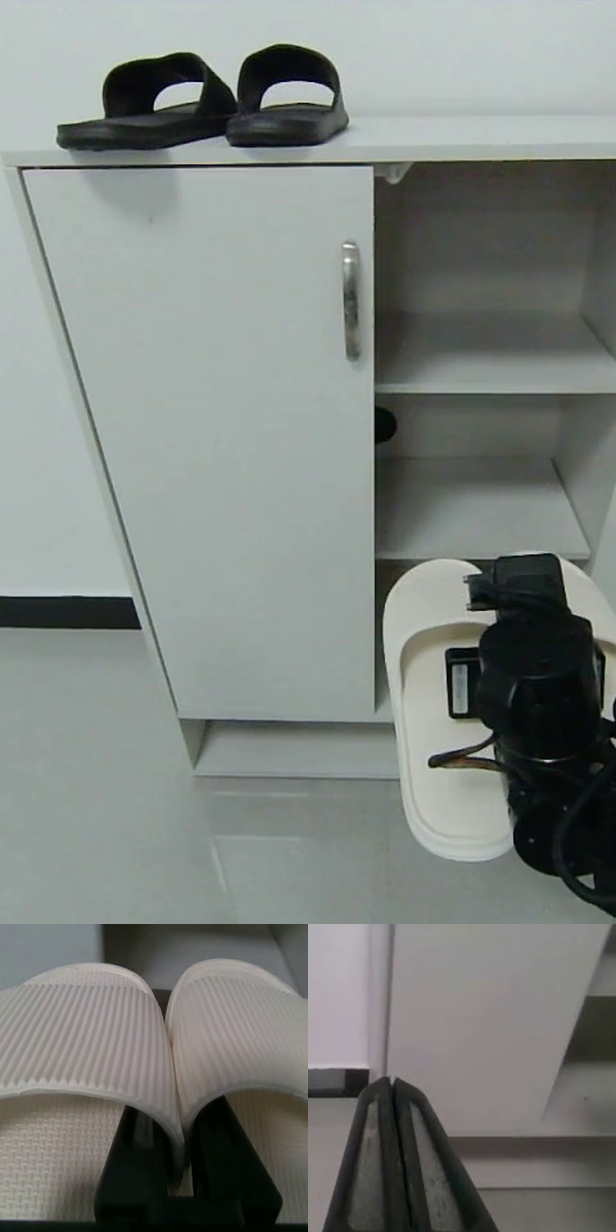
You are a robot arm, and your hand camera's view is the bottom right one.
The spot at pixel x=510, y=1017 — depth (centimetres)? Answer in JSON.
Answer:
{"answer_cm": 49.1}
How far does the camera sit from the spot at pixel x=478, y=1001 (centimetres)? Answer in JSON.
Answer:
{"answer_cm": 47.1}
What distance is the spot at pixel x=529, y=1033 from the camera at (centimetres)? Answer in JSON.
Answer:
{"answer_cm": 50.8}
